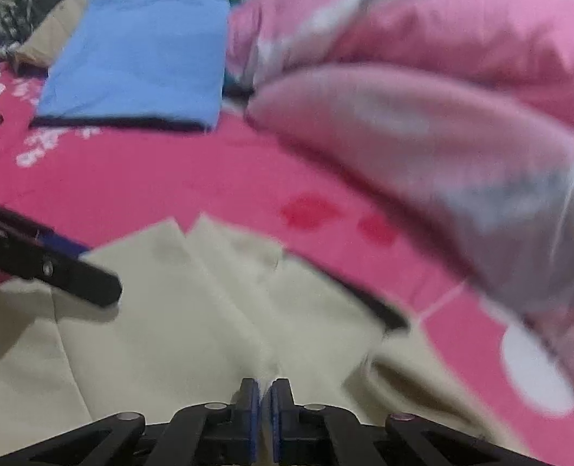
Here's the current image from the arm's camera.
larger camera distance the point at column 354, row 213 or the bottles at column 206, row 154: not in this picture
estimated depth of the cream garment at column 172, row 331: 198 millimetres
